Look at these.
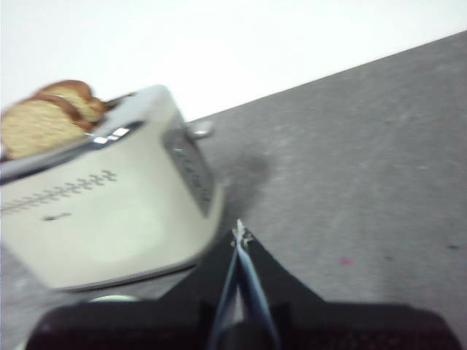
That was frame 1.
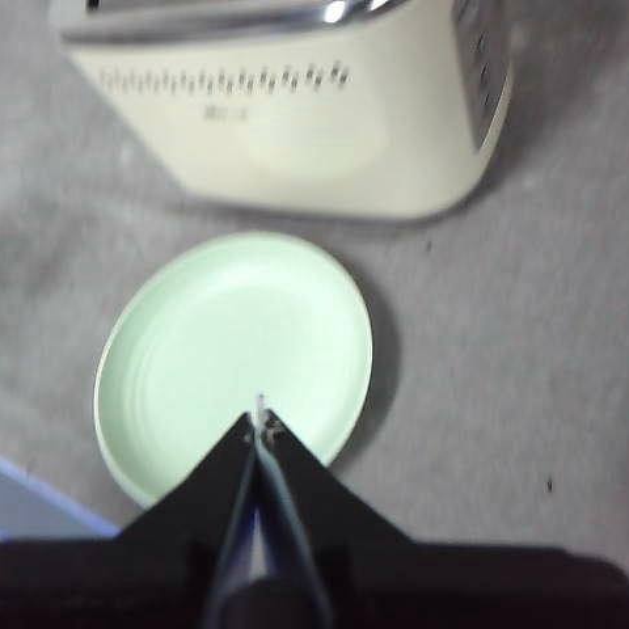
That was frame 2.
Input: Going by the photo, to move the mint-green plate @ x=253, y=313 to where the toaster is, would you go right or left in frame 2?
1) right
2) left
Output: 1)
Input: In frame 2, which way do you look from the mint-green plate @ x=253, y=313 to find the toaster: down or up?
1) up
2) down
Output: 1)
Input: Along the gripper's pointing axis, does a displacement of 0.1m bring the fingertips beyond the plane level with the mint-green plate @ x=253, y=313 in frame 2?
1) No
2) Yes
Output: 1)
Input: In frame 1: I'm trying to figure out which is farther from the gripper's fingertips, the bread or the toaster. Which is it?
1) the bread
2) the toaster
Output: 1)
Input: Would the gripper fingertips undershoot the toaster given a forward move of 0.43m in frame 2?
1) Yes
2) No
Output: 2)
